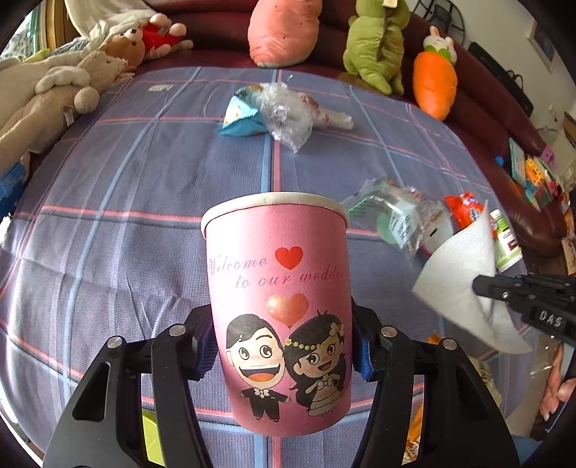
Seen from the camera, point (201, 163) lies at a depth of 8.4 inches.
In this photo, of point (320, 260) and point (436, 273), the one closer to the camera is point (320, 260).
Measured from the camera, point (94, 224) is 6.1 inches away.
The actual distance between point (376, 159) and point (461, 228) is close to 6.3 inches.
